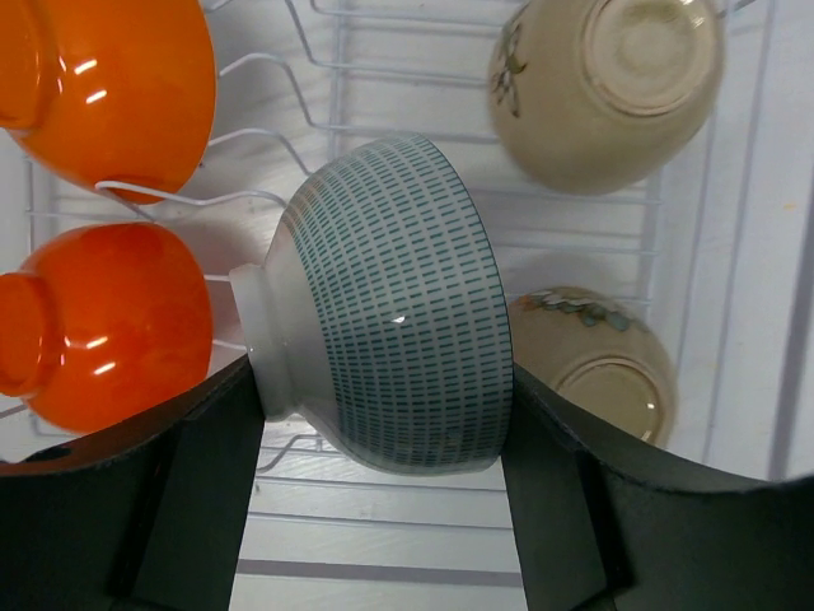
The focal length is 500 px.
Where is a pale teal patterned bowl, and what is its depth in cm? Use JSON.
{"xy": [388, 301], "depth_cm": 11.5}
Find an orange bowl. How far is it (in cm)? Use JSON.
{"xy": [110, 325], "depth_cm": 20.6}
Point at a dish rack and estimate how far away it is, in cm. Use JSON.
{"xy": [383, 63], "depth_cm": 29.3}
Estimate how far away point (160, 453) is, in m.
0.081
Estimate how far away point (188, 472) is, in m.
0.089
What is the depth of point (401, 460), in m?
0.130
